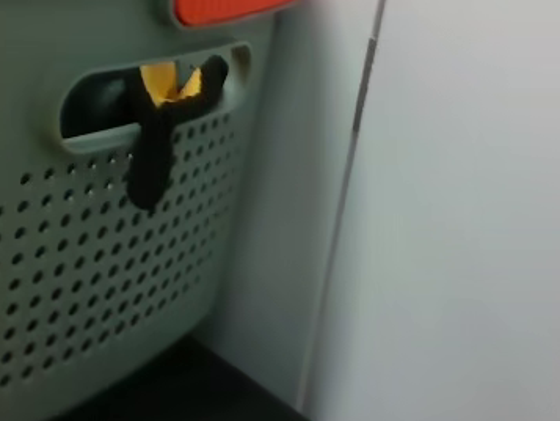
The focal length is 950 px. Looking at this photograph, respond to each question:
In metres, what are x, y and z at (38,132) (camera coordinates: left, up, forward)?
(0.080, 0.026, 0.310)

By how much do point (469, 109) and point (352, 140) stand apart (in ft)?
0.203

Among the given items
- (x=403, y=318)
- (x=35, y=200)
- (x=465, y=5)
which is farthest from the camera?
(x=403, y=318)

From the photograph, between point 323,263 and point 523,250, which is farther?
point 323,263

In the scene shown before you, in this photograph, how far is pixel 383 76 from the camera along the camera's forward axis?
43.9cm

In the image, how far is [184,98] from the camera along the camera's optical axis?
37.6 centimetres

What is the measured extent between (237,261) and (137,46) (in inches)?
8.02

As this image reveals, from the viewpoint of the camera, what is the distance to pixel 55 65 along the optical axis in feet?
0.992

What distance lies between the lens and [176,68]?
0.363 metres

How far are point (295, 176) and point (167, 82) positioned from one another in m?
0.126

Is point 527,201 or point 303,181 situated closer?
point 527,201

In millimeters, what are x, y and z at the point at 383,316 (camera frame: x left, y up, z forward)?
(-50, -51, 466)

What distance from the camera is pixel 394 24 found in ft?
1.411

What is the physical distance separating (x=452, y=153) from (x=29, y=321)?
0.199 metres

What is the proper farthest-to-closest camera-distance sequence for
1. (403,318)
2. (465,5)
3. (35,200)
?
(403,318) > (465,5) > (35,200)

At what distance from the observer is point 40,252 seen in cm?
33.9

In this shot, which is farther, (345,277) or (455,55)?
(345,277)

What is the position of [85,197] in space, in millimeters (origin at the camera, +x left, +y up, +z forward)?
(71, 5, 344)

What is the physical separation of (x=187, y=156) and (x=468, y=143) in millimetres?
123

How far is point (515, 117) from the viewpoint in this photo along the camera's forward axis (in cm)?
40.7

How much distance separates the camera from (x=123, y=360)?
407mm

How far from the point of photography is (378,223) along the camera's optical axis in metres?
0.456

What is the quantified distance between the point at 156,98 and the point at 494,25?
0.148m
